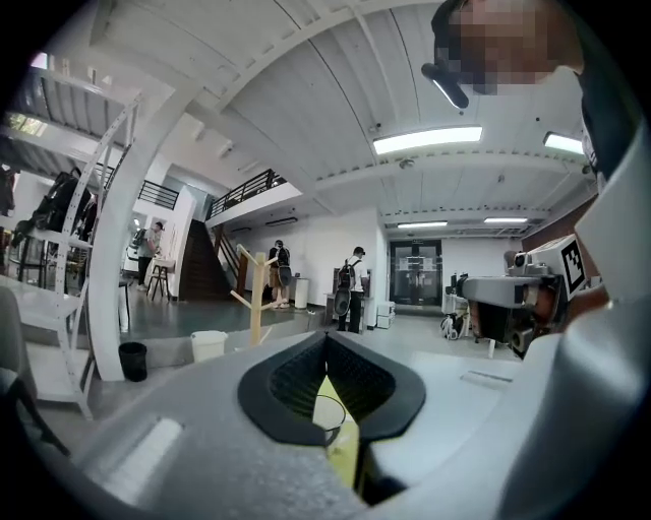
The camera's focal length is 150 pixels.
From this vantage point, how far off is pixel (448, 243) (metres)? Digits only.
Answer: 4.66
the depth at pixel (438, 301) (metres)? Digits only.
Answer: 4.61
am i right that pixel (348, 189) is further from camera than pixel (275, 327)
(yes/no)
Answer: Yes.
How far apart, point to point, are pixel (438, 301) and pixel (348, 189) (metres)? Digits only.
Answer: 4.85
